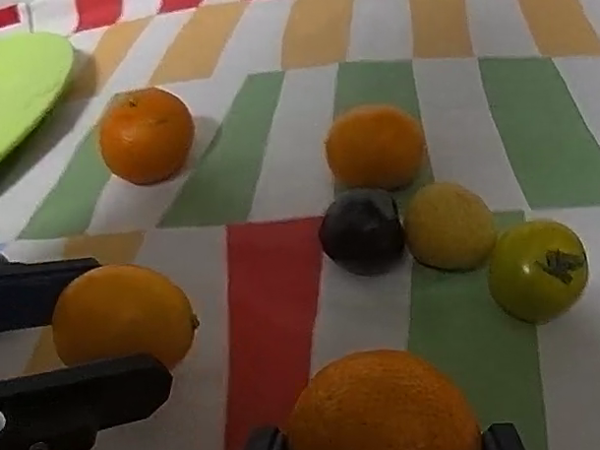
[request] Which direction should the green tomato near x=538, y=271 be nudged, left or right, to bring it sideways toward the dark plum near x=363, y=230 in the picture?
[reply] Left.
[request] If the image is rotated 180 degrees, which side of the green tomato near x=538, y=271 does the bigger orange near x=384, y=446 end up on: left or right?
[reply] Right.
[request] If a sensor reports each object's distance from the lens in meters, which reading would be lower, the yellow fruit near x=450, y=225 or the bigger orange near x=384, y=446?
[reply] The bigger orange.
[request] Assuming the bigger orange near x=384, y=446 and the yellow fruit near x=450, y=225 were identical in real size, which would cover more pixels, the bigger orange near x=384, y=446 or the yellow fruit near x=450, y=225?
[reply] The bigger orange.
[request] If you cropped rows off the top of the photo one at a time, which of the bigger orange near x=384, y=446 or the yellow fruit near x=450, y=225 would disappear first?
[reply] The yellow fruit.
